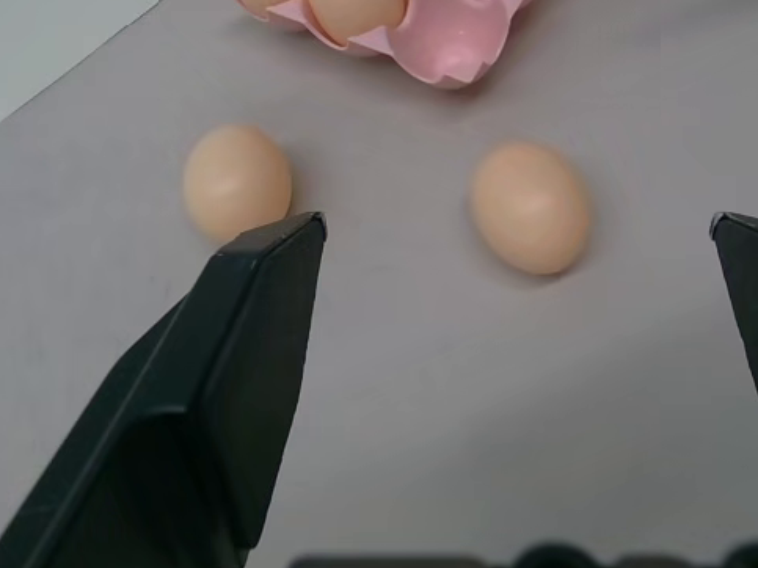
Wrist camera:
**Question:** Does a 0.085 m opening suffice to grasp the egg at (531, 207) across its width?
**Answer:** Yep.

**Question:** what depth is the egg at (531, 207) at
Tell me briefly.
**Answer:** That's 0.201 m.

